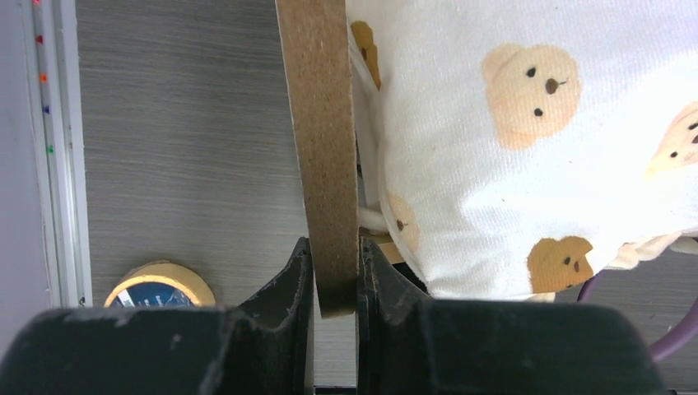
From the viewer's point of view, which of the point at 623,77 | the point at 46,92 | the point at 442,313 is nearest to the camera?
the point at 442,313

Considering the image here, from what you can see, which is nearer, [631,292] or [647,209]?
[647,209]

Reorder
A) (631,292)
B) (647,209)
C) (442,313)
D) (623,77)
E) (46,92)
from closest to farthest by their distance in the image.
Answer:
1. (442,313)
2. (623,77)
3. (647,209)
4. (46,92)
5. (631,292)

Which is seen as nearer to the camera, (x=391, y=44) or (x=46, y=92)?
(x=391, y=44)

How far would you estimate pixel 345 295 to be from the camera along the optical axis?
11.6 cm

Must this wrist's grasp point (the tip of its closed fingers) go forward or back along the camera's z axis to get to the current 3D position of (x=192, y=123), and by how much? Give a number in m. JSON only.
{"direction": "forward", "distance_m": 0.225}

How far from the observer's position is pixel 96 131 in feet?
1.203

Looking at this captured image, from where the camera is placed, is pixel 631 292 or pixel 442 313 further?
pixel 631 292

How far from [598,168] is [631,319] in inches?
18.93

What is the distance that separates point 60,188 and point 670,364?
81.6cm

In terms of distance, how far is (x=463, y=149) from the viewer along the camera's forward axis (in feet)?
0.470

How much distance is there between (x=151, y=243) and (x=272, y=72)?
9.13 inches

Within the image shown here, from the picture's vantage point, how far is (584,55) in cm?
12.8

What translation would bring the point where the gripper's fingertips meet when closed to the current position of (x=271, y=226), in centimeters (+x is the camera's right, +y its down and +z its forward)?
(-8.5, 1.4, 25.7)

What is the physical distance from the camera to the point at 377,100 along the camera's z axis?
16.5 centimetres

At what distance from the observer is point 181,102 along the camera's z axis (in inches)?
14.51

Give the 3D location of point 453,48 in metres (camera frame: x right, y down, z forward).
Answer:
(0.042, -0.060, 0.142)

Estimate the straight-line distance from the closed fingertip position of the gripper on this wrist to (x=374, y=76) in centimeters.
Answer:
7.7

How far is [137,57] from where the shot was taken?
1.165ft

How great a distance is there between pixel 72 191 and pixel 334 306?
0.394 m

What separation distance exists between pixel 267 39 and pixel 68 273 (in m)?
0.347

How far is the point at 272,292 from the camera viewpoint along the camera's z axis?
86 mm

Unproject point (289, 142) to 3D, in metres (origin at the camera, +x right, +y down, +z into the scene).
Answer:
(-0.065, -0.061, 0.388)

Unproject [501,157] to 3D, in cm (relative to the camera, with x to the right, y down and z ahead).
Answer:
(6.0, -1.6, 13.8)

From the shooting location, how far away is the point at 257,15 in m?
0.357

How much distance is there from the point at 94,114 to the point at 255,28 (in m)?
0.189

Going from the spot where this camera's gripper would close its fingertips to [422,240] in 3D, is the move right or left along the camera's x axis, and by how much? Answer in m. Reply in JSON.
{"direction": "right", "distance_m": 0.037}
